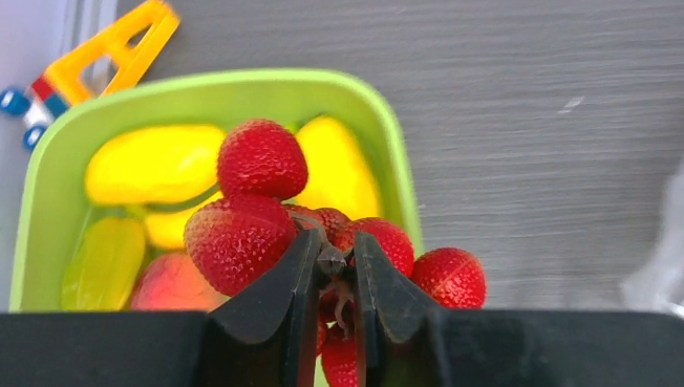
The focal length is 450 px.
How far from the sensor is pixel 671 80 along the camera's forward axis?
0.395 metres

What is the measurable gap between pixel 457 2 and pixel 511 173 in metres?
0.171

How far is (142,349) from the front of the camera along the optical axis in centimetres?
3.2

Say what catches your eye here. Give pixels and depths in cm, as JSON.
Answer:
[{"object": "strawberries", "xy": [242, 238], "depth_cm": 14.8}]

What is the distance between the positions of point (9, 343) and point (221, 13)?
1.495 ft

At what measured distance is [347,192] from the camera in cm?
33.6

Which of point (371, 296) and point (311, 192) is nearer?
point (371, 296)

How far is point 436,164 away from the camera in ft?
1.288

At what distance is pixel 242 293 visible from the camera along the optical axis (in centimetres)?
9.2

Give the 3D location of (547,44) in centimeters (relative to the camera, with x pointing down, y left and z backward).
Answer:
(-13.6, -18.7, -40.9)

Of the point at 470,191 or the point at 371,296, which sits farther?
the point at 470,191

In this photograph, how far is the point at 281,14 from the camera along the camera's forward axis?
1.420 feet

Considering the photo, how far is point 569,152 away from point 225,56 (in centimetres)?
32.3

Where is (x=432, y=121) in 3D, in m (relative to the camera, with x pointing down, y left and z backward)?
(-0.064, -0.081, -0.401)

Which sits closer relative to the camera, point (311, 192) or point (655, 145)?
point (311, 192)

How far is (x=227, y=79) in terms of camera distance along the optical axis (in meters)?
0.335

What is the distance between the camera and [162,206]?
37.7cm

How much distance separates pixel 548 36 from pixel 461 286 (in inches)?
13.65
